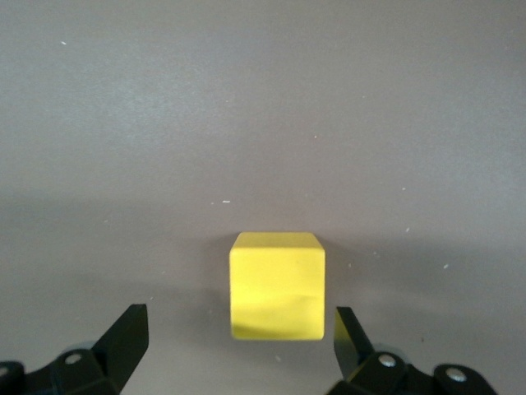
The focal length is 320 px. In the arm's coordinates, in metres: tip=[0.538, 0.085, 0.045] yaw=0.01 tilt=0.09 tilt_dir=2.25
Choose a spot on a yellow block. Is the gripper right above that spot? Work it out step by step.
Yellow block: pixel (276, 267)
Spot straight below the gripper: (244, 313)
Offset right in the picture ~ 0.017 m
Offset up in the picture ~ 0.024 m
Picture right, in the arm's axes = (cos(yaw), sin(yaw)) = (cos(0.01), sin(0.01)) = (1.000, 0.010)
Picture up, in the arm's axes = (-sin(yaw), cos(yaw)) = (-0.010, 1.000)
Move = offset right * picture right + offset up * picture up = 0.017 * (1.000, 0.010) + 0.024 * (-0.010, 1.000) = (0.017, 0.024) m
Target = tip + move = (0.538, 0.085) + (0.017, 0.024) = (0.555, 0.109) m
Length of the move = sqrt(0.017**2 + 0.024**2) = 0.029 m
Lined up (within 0.02 m)? 0.029 >= 0.02, so no
